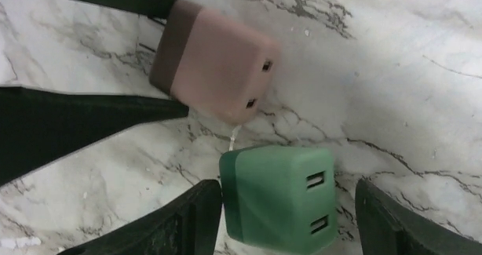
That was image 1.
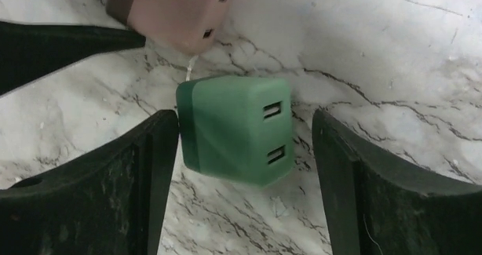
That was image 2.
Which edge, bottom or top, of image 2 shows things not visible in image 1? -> bottom
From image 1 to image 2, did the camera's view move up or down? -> down
